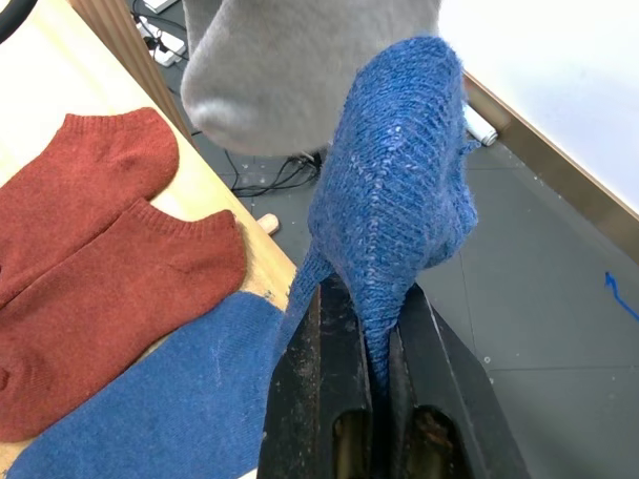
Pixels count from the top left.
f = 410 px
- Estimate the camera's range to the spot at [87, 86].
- 343mm
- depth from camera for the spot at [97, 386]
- 247mm
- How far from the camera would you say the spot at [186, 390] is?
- 245mm
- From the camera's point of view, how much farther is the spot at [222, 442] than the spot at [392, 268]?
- 167mm
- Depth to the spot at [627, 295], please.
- 958mm
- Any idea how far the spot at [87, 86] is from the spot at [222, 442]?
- 301mm
